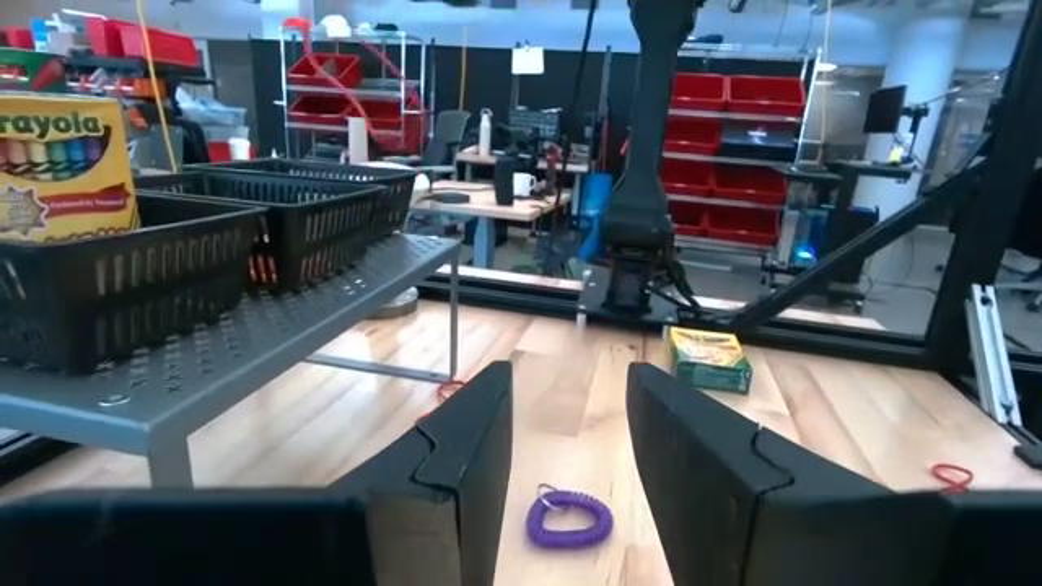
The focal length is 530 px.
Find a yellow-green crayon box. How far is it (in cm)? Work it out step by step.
Pixel: (710, 363)
Edge pixels: (671, 356), (749, 365)
Span in the image = sqrt((749 - 671)**2 + (365 - 356)**2) = 79 px
Actual span ~ 7.5 cm
Distance from the camera = focal length * actual span / span in the image = 530 * 7.5 / 79 = 50.3 cm
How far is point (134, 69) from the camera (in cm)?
218.0
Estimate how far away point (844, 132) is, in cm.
353.1
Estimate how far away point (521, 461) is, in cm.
39.1
